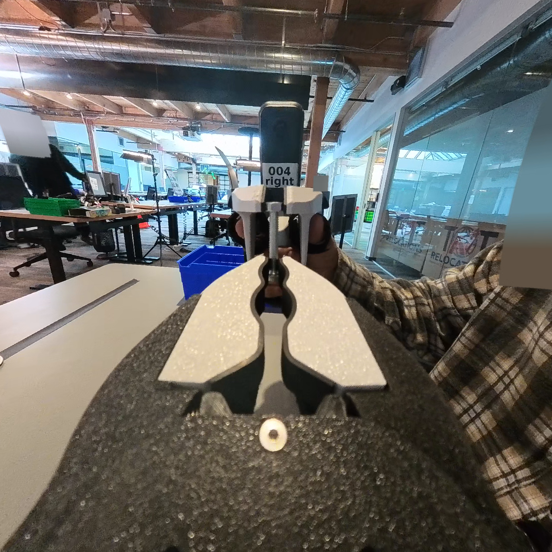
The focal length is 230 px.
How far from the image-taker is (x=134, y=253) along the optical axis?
3.230m

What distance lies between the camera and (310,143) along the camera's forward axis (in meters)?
3.779

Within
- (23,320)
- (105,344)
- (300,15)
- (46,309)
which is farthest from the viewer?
(300,15)

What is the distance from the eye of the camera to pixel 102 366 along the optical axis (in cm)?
34.5

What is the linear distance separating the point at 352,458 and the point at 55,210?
266.9cm

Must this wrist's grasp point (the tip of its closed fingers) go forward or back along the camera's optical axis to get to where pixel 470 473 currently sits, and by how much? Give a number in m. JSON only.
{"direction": "back", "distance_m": 0.096}

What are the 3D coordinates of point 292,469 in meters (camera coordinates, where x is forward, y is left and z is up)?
(0.045, -0.003, -0.037)

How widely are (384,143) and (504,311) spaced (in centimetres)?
508.2

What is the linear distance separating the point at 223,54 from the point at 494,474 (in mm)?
4307

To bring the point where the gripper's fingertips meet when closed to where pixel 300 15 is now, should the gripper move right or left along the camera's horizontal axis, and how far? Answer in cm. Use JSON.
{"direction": "right", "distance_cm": 28.4}

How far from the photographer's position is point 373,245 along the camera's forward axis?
167.77 inches

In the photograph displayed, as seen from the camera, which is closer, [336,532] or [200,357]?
[336,532]

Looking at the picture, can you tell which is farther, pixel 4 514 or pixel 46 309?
pixel 46 309

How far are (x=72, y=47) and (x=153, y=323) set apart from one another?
15.969ft

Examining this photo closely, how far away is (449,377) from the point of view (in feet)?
1.084

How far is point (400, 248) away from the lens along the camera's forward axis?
3.776m

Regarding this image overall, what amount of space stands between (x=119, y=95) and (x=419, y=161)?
5092 mm

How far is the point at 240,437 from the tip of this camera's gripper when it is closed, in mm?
105

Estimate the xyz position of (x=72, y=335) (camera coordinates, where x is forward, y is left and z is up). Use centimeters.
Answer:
(41.0, 36.1, -10.5)

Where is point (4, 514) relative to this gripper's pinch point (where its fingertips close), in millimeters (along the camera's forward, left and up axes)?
(43, 218, -202)

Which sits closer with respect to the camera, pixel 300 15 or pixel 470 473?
pixel 470 473

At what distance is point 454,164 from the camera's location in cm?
290.9

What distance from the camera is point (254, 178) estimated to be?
13.538 feet

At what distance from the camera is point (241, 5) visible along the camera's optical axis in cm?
277.3

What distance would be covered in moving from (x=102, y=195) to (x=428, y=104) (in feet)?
14.969

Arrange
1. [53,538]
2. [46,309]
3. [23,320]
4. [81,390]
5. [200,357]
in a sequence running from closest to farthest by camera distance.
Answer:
1. [53,538]
2. [200,357]
3. [81,390]
4. [23,320]
5. [46,309]

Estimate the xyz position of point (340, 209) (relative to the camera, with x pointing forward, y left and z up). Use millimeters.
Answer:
(1821, -505, 523)
